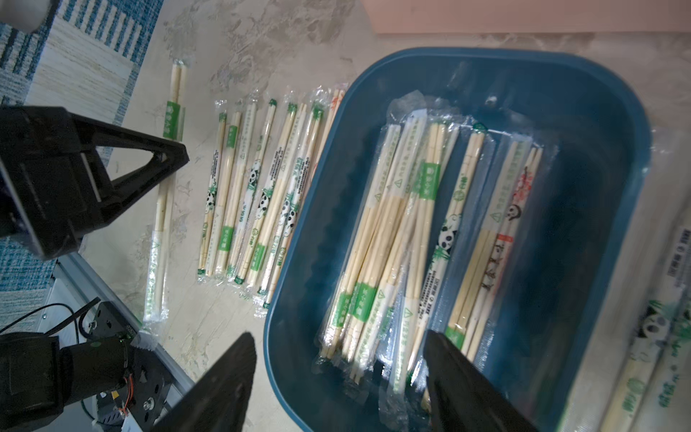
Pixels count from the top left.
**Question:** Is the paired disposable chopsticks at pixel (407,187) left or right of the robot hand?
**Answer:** right

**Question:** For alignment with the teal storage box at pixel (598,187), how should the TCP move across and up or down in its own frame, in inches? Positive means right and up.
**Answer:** 5.2, 1.7

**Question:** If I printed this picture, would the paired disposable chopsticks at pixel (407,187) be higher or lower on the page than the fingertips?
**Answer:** higher

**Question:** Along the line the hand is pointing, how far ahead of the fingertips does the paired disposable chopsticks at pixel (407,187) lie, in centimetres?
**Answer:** 12.9

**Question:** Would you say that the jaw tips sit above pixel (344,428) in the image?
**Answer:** yes

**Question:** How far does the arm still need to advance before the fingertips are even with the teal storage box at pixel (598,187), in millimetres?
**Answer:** 55

